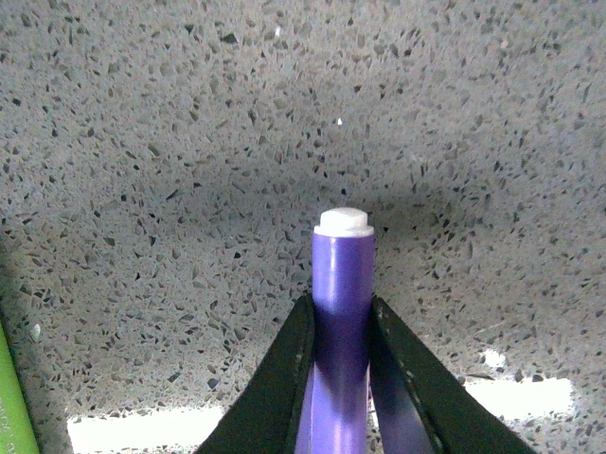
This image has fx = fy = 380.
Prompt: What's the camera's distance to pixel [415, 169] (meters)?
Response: 0.101 meters

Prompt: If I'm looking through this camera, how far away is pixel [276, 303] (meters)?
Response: 0.104 meters

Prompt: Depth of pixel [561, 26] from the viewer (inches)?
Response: 3.8 inches

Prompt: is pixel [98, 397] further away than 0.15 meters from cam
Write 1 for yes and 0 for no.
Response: 0

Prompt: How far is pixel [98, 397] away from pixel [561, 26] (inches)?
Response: 6.4 inches

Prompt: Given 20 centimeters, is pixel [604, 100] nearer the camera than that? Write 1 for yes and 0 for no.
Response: 1

